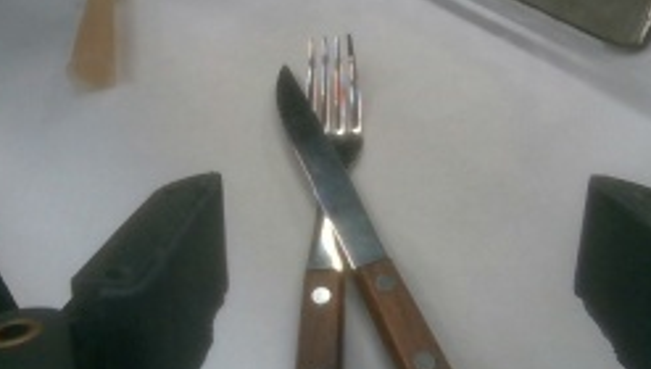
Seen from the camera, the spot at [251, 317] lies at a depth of 19 cm.
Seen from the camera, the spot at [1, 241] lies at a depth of 22 cm.
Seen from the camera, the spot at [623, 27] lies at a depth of 23 cm.
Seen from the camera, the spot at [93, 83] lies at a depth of 27 cm.
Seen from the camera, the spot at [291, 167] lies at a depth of 23 cm.
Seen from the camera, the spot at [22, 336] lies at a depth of 7 cm.
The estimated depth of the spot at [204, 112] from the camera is 25 cm.
